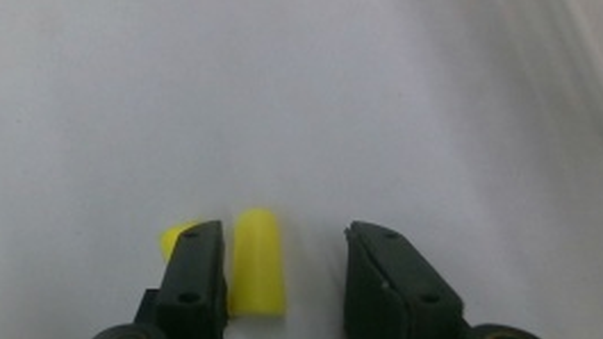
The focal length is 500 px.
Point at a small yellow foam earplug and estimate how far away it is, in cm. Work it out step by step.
Position in the image: (255, 262)
Edges: (257, 208), (257, 317)
Apparent span = 317 - 208 = 109 px
Physical span: about 2.7 cm
Distance = focal length * physical span / apparent span = 500 * 2.7 / 109 = 12.4 cm
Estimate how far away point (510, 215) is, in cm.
11.5
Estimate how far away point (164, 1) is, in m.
0.14
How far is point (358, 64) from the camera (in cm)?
12.5
